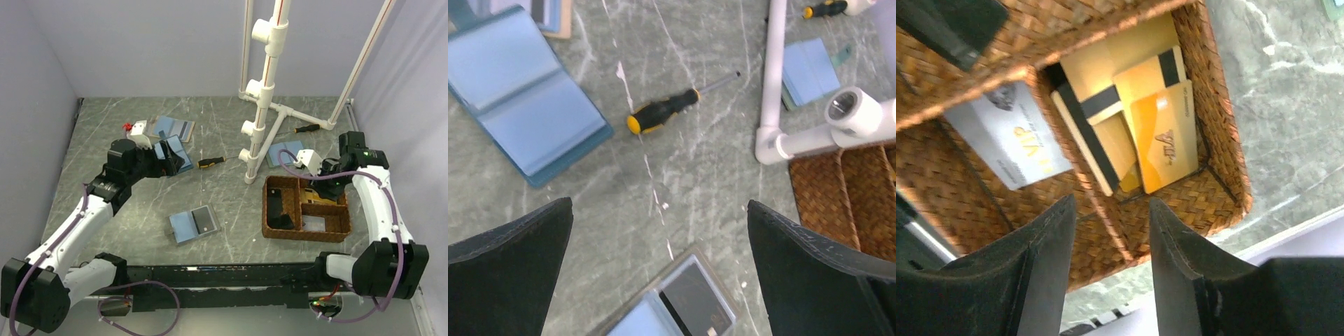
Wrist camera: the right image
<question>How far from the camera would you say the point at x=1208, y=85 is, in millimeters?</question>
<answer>203 millimeters</answer>
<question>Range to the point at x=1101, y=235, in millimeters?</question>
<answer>279 millimeters</answer>
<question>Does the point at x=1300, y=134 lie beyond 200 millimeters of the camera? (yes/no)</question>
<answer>Yes</answer>
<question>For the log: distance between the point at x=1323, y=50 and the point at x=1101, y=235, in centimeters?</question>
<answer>23.3 centimeters</answer>
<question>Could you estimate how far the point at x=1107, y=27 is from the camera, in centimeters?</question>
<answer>16.4 centimeters</answer>
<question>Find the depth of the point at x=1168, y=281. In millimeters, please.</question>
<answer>78 millimeters</answer>
